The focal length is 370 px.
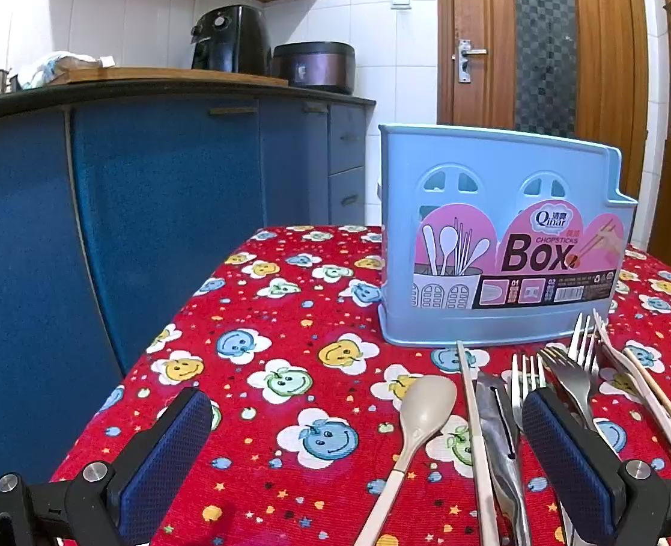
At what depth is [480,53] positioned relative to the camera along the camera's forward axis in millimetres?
1167

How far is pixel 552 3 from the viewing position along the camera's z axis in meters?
0.975

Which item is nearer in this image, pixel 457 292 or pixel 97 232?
pixel 457 292

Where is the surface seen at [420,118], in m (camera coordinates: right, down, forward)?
(0.335, -0.628, 1.387)

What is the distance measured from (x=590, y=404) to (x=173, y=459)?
211 millimetres

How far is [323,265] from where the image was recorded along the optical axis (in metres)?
0.382

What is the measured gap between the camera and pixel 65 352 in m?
0.419

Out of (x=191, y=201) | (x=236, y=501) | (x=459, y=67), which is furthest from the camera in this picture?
(x=459, y=67)

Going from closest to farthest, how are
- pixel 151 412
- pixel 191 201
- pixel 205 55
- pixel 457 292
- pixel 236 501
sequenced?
pixel 236 501 < pixel 151 412 < pixel 457 292 < pixel 191 201 < pixel 205 55

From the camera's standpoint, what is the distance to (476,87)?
1230mm

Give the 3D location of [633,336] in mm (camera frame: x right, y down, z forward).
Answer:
(237, 50, 224)

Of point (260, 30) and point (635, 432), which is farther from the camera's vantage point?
point (260, 30)

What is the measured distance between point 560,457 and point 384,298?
18.9cm

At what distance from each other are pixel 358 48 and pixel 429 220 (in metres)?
1.464

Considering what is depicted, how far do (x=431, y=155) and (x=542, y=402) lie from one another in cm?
14.9

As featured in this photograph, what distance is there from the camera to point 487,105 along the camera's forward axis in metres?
1.241

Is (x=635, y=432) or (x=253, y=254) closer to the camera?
(x=635, y=432)

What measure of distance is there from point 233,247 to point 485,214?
661mm

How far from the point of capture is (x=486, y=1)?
3.509 ft

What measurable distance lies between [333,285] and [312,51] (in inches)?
44.24

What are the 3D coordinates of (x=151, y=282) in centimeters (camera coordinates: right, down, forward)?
(-31.3, 1.4, 57.4)

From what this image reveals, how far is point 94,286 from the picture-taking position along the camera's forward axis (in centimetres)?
46.9

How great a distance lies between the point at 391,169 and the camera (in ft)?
0.685
